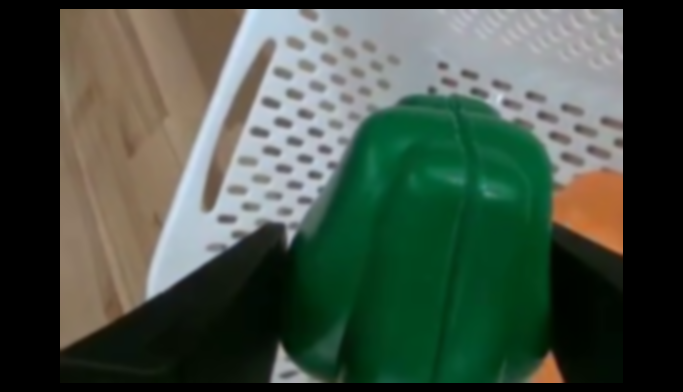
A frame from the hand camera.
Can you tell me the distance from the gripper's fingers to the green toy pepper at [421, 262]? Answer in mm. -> 28 millimetres
